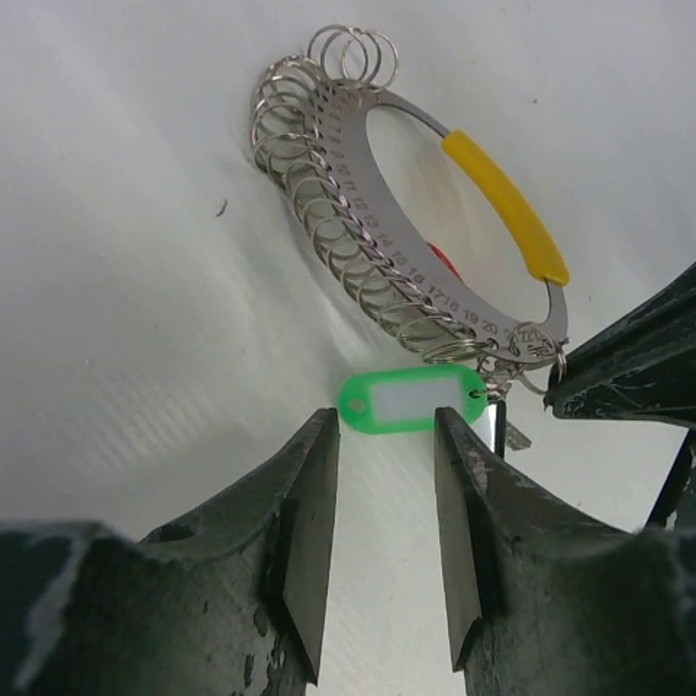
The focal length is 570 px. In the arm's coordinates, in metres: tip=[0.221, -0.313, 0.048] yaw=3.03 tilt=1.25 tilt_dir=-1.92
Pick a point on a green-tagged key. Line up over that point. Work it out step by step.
Green-tagged key: at (395, 399)
Where the gripper would land: (312, 437)
Offset right in the picture ≈ 0.016 m
Offset up in the picture ≈ 0.010 m
Picture right, in the arm's axes = (cos(yaw), sin(yaw)) = (cos(3.03), sin(3.03)) = (-0.994, 0.111)
Picture up, in the arm's axes = (-sin(yaw), cos(yaw)) = (-0.111, -0.994)
Move = offset right * picture right + offset up * picture up = 0.016 * (-0.994, 0.111) + 0.010 * (-0.111, -0.994) = (-0.017, -0.008) m
Goal = tip + move = (0.221, -0.313) + (-0.017, -0.008) = (0.204, -0.321) m
Distance to move = sqrt((-0.017)^2 + (-0.008)^2) = 0.019 m
Lined up to begin with (within 0.02 m)? 0.019 < 0.02, so yes
